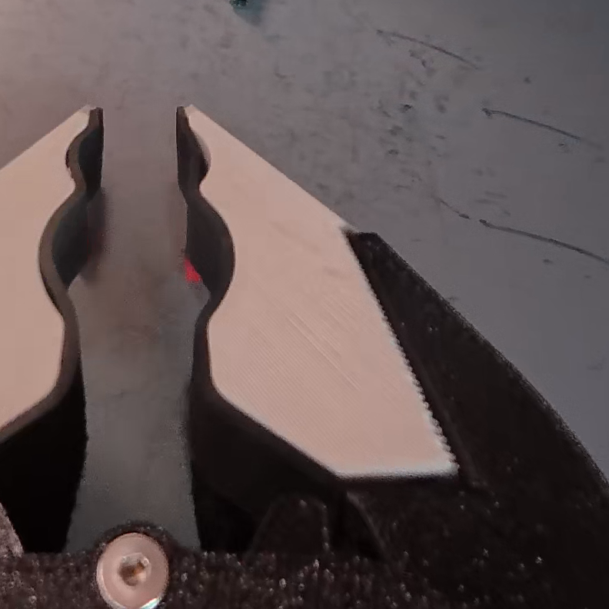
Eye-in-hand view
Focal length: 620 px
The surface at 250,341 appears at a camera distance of 0.08 meters.
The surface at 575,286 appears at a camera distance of 0.20 meters.
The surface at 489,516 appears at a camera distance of 0.07 meters.
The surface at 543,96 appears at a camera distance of 0.21 meters.
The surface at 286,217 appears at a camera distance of 0.10 meters.
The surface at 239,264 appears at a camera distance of 0.09 meters.
